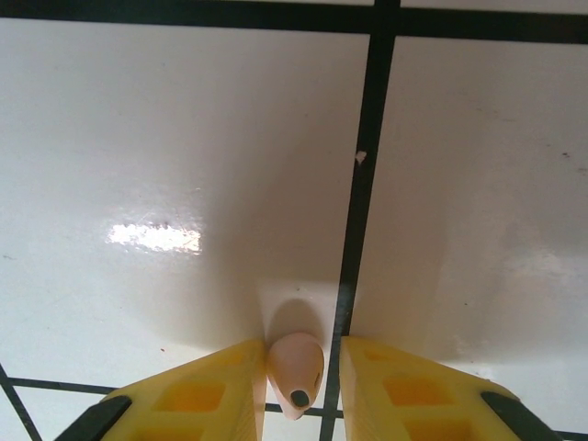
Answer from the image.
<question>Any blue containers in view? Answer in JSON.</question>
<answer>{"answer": false}</answer>
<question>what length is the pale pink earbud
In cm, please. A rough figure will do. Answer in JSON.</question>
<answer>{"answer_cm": 2}</answer>
